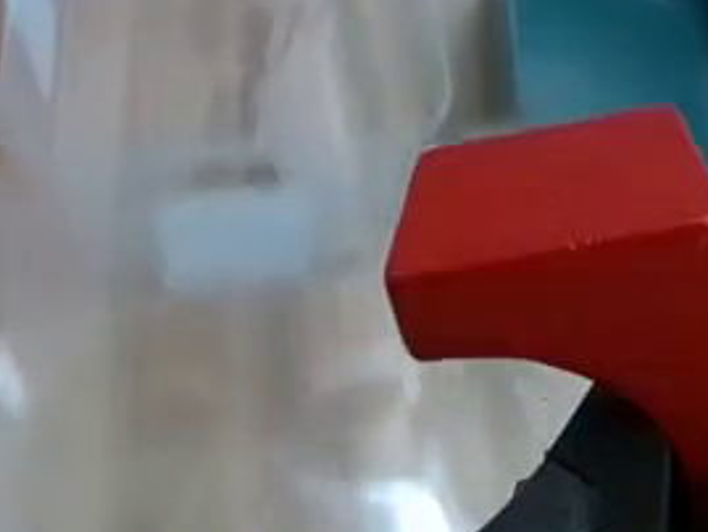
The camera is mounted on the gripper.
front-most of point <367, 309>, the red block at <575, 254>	red block at <575, 254>
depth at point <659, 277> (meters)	0.08
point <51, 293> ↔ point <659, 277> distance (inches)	11
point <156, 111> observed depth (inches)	14
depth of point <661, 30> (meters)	0.42
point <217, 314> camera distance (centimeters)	32
